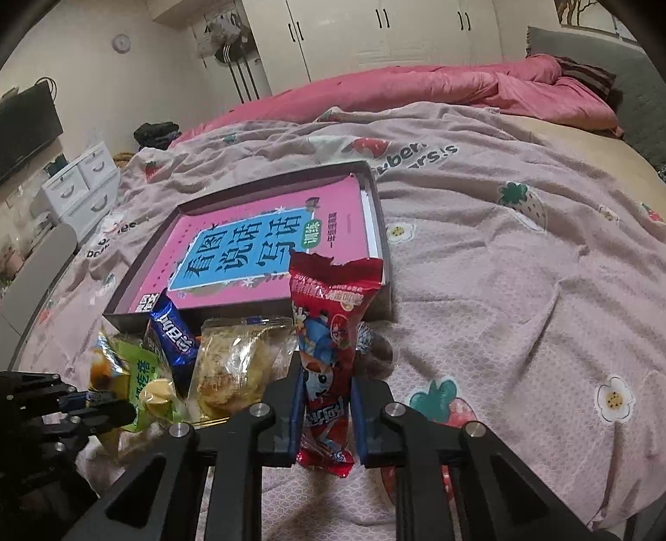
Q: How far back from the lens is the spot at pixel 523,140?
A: 33.6cm
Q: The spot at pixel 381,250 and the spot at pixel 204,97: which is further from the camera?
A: the spot at pixel 204,97
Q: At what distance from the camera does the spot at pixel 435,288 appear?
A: 18.3cm
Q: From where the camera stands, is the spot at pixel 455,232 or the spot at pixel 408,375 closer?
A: the spot at pixel 408,375
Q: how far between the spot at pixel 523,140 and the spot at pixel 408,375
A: 45.7cm
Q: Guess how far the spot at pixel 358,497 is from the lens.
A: 9.4cm
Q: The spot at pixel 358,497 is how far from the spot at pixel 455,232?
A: 22.8cm
